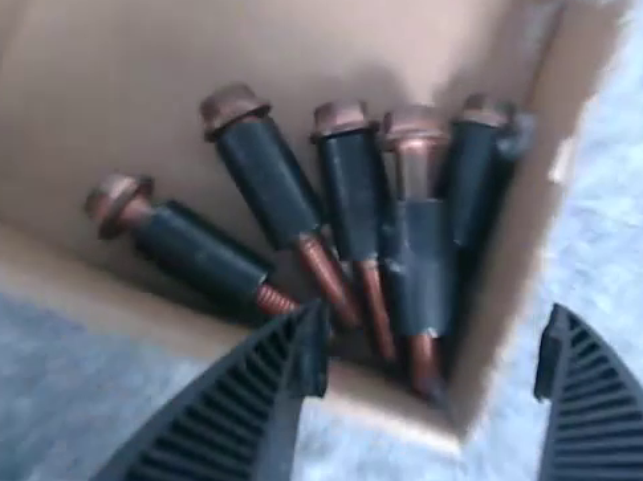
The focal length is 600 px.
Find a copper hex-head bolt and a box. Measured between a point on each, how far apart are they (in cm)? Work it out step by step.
Copper hex-head bolt: at (259, 158), depth ≈ 16.2 cm
Box: at (100, 9), depth ≈ 17.6 cm
Gap across the image ≈ 6.6 cm
Depth gap = 17.6 − 16.2 = 1.4 cm
Distance = √(gap across the image² + depth gap²) = √(6.6² + 1.4²) = 6.7 cm
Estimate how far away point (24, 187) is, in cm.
17.0
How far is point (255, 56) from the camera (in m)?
0.18
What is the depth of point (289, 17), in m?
0.18
